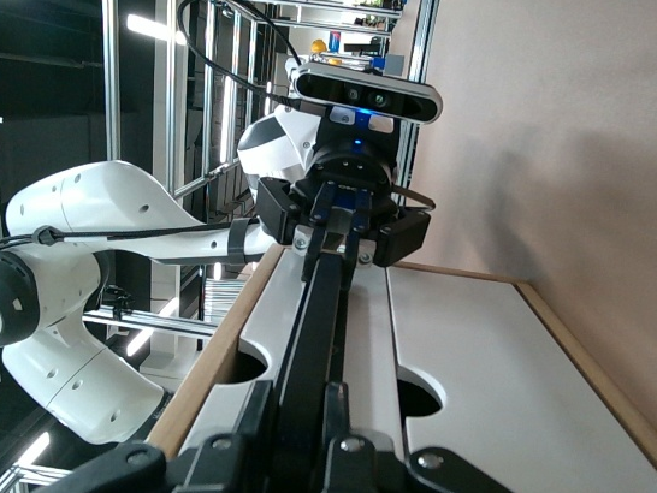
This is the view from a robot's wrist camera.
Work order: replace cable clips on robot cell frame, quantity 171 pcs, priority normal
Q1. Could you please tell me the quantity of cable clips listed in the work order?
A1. 171 pcs

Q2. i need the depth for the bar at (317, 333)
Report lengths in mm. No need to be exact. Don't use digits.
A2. One hundred eighty-seven millimetres.

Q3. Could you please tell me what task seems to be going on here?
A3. No clear task; the gripper holds nothing obvious

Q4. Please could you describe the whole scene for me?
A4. A black gripper reaches in from the bottom of the view, and beyond it is a black robot wrist carrying a silver and black camera bar, along with white robot arm segments on the left. White panels with rounded cut-outs and wooden edges lie below, next to a plain pale wall on the right. Metal framing, cables and bright strip lights fill the dark background on the left.

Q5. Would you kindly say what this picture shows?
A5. It shows a wrist-camera view along a black robot gripper, with a white robot arm and another camera-equipped arm end beside white panels edged with wood.

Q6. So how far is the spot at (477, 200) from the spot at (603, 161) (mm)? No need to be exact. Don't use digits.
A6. Two hundred seventy millimetres.

